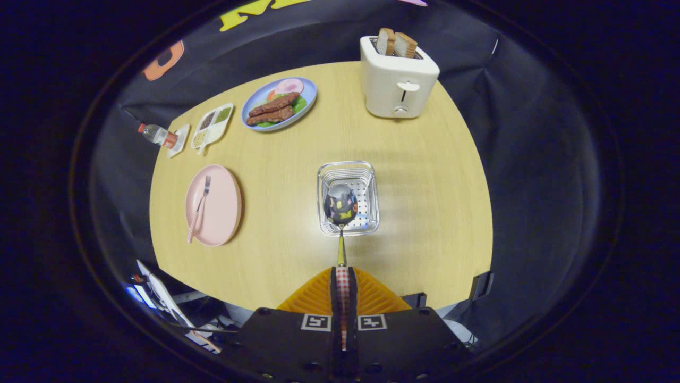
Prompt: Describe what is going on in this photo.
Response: A gripper holds a utensil with a checked handle over a metal wire basket on a light wooden table. Around it are a pink plate with a fork, a blue plate of food, a small divided dish, a bottle and a white toaster with bread in it. Dark fabric surrounds the table.

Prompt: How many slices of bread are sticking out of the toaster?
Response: Two slices

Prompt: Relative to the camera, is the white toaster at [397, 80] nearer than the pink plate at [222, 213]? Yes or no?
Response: Yes

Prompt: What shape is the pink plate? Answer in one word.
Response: Round

